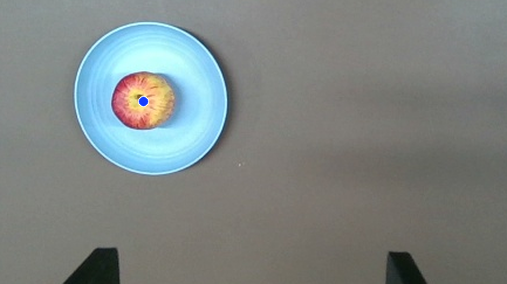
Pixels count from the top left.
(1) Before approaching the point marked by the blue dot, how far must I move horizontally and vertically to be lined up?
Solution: Go 6.2 inches to the left and 1.4 inches up.
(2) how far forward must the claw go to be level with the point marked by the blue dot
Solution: About 15.2 inches along the axis.
